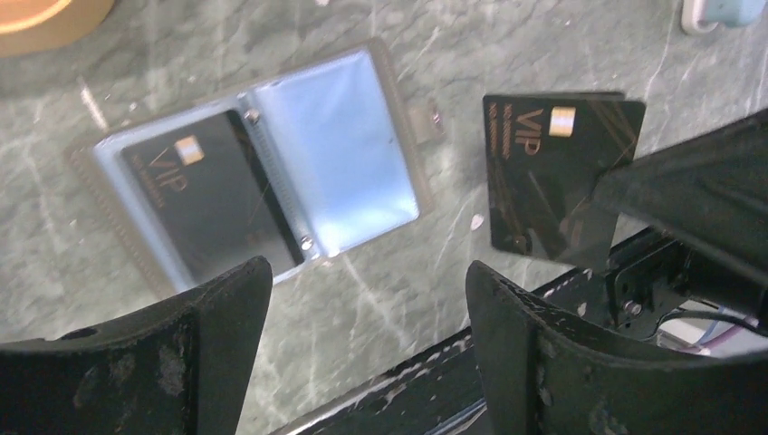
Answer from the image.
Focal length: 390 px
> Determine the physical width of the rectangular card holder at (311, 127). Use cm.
9.7
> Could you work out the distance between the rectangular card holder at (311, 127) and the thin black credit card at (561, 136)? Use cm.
11.7
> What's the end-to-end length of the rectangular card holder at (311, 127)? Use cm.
18.1
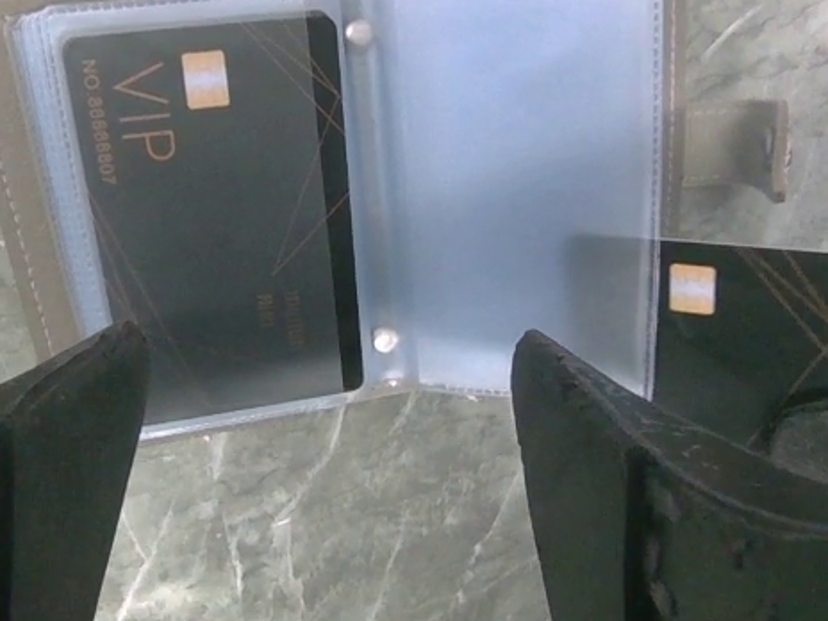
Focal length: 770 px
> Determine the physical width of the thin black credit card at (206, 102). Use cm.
5.3
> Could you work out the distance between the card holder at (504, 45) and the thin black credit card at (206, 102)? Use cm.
6.5
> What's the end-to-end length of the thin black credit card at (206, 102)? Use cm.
8.5
